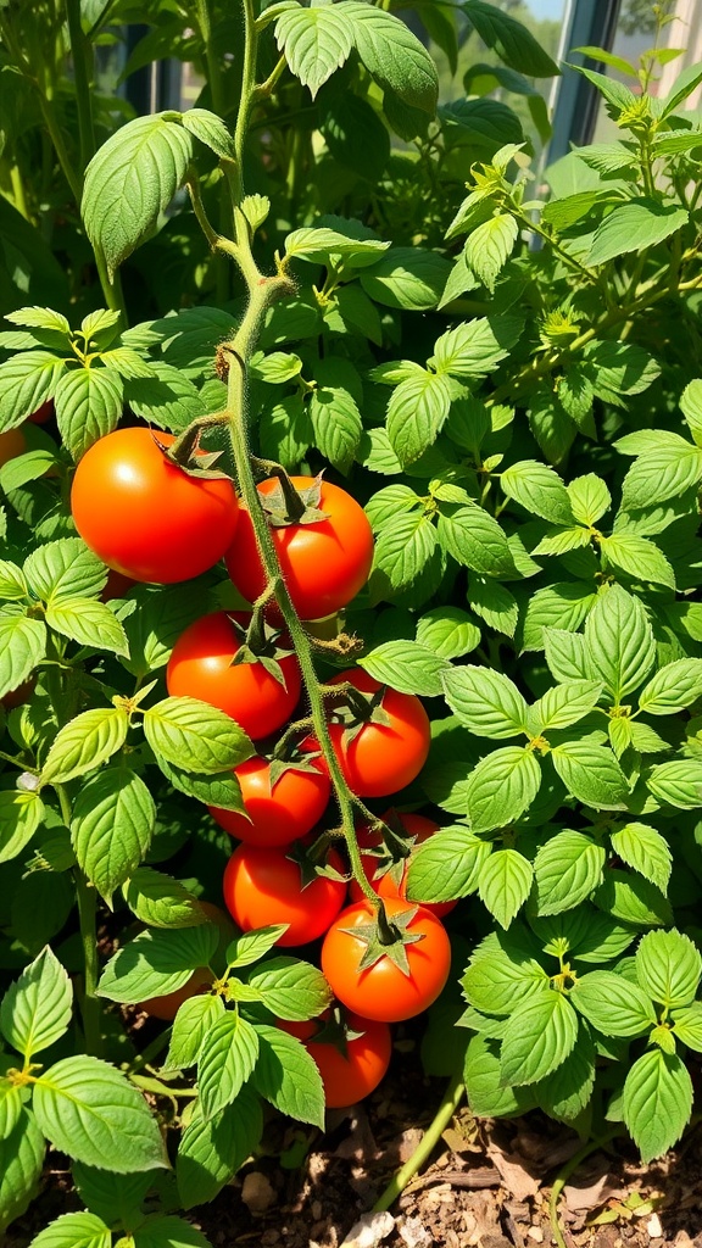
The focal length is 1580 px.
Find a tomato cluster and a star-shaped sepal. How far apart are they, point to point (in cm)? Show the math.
Tomato cluster: at (261, 702), depth ≈ 67.0 cm
Star-shaped sepal: at (386, 939), depth ≈ 68.0 cm
Gap in the image plane ≈ 11.5 cm
Depth gap = 68.0 − 67.0 = 1.0 cm
Straight-line distance = √(gap in the image plane² + depth gap²) = √(11.5² + 1.0²) = 11.5 cm
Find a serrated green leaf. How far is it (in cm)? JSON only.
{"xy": [133, 184], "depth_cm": 64.6}
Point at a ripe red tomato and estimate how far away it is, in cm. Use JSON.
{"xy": [150, 510], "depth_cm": 62.6}
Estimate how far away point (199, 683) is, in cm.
65.8
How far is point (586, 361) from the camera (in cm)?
76.8
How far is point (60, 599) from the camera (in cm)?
64.9
